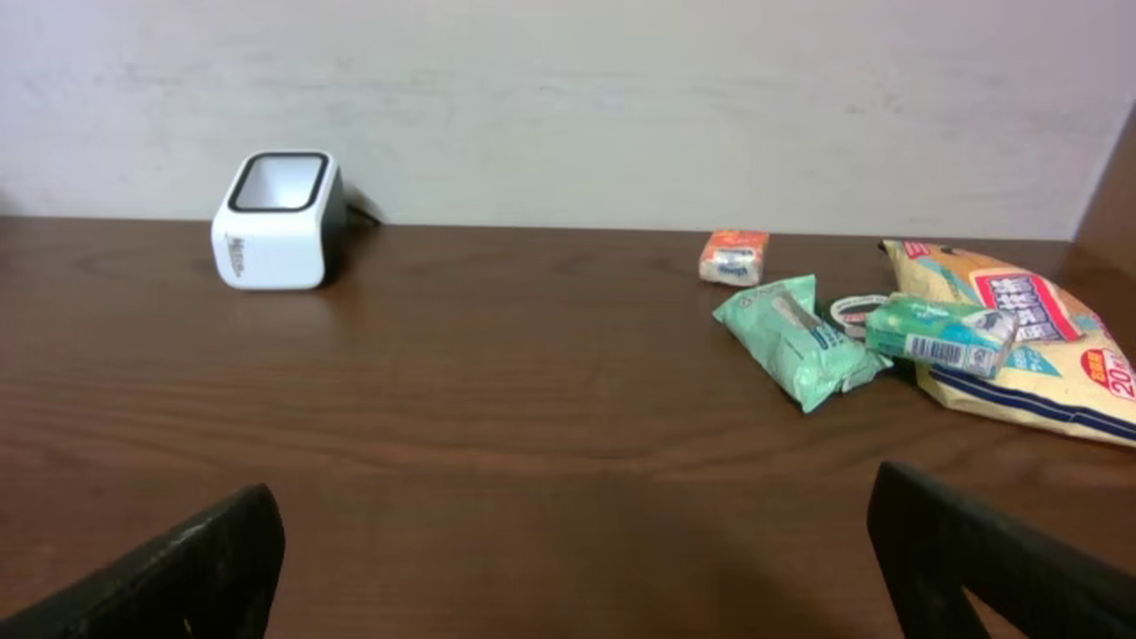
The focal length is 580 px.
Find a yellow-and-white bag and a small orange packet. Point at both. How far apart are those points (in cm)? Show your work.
Yellow-and-white bag: pixel (1041, 338), depth ~ 37.6 cm
Small orange packet: pixel (732, 258), depth ~ 50.1 cm
Gap across the image ~ 18.0 cm
Depth gap = 50.1 - 37.6 = 12.5 cm
Distance = sqrt(gap across the image**2 + depth gap**2) = sqrt(18.0**2 + 12.5**2) = 21.9 cm
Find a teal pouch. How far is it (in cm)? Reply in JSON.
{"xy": [801, 341], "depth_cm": 37.6}
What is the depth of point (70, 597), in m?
0.061
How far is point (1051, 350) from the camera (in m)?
0.363
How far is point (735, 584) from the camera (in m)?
0.265
